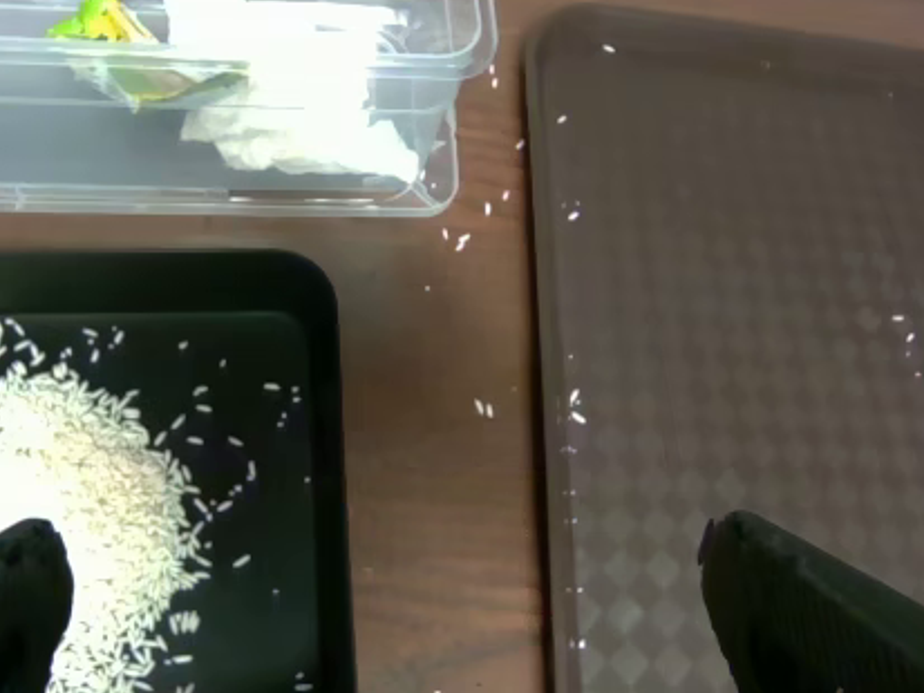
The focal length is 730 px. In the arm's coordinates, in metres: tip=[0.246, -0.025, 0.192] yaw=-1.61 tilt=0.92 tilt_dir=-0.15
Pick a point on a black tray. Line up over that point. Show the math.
Black tray: at (224, 316)
Going straight down, the gripper lands at: (302, 618)
Offset right in the picture ≈ -0.041 m
Offset up in the picture ≈ 0.121 m
Picture right, in the arm's axes = (cos(yaw), sin(yaw)) = (cos(-1.61), sin(-1.61)) = (-0.039, -0.999)
Picture up, in the arm's axes = (-sin(yaw), cos(yaw)) = (0.999, -0.039)
Move = offset right × picture right + offset up × picture up = -0.041 × (-0.039, -0.999) + 0.121 × (0.999, -0.039) = (0.122, 0.036) m
Goal = tip + move = (0.246, -0.025) + (0.122, 0.036) = (0.368, 0.011) m
Length of the move = √(0.122² + 0.036²) = 0.127 m
Lined up before moving (within 0.02 m)? 0.127 ≥ 0.02, so no
